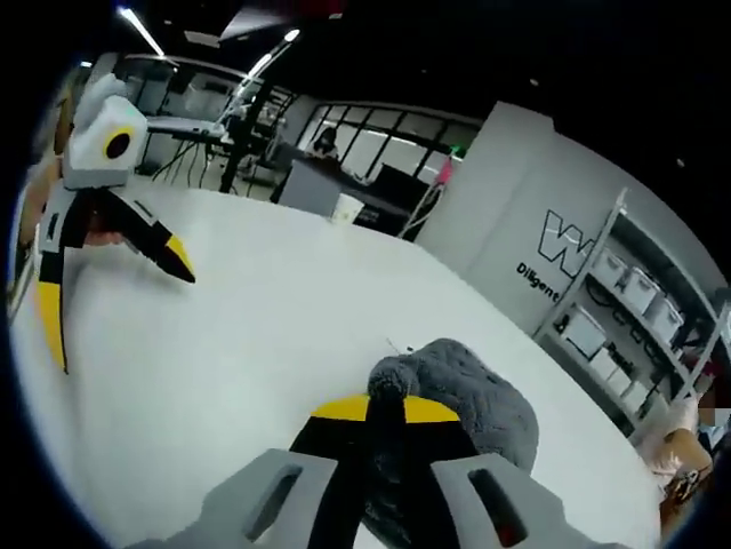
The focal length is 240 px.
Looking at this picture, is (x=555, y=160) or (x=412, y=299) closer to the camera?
(x=412, y=299)

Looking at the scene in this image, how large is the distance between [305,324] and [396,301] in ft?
0.668

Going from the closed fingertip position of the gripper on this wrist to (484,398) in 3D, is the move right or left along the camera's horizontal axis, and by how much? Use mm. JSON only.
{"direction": "right", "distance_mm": 65}

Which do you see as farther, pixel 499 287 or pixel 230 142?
pixel 499 287

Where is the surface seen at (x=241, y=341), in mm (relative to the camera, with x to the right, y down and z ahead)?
(-120, 49, 182)

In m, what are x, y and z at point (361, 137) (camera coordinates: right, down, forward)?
(-0.362, -2.972, 4.223)

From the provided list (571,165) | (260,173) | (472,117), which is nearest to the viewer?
(571,165)

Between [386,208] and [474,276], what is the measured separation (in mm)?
1175

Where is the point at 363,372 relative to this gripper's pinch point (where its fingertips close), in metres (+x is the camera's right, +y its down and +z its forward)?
(-0.027, 0.032, 0.104)

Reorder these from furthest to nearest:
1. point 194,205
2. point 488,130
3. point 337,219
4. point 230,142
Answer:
1. point 488,130
2. point 337,219
3. point 230,142
4. point 194,205

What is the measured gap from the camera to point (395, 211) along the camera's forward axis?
255.4 centimetres

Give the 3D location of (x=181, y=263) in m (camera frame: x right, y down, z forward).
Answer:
(-0.181, -0.020, 0.165)

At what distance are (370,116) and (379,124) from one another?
16.36 inches

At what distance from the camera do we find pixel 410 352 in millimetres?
302

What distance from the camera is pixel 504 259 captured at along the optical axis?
2.244 m

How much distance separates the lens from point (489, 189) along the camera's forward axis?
220.1cm

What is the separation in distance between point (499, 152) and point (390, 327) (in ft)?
8.610

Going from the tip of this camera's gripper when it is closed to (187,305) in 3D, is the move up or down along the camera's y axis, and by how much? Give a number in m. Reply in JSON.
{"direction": "up", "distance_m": 0.036}

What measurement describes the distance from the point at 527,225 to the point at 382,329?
2.405 metres

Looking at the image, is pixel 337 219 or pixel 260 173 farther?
pixel 260 173

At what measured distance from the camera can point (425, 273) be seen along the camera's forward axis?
670mm

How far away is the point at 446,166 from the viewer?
90.44 inches

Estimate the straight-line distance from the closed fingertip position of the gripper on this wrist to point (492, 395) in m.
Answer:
0.086

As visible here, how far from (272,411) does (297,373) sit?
1.84 inches

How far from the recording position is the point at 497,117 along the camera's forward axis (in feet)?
6.637

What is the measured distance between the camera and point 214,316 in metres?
0.184

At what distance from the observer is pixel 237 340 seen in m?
0.180
